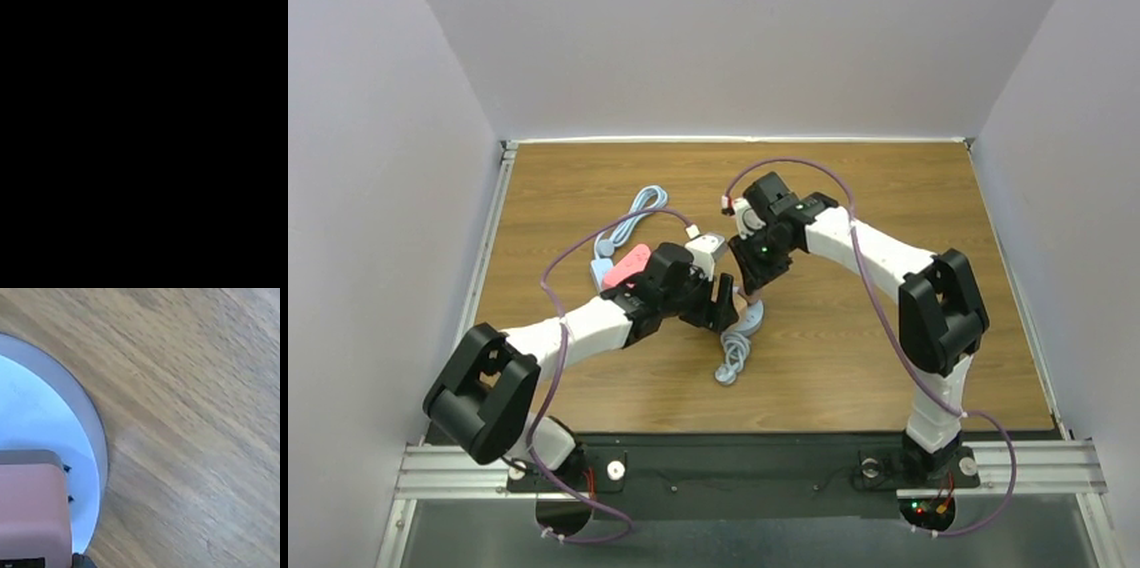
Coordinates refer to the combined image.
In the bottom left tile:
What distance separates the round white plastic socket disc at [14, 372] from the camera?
roughly 16.7 centimetres

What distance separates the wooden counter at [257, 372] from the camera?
roughly 19.0 centimetres

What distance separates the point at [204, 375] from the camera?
roughly 19.2 centimetres

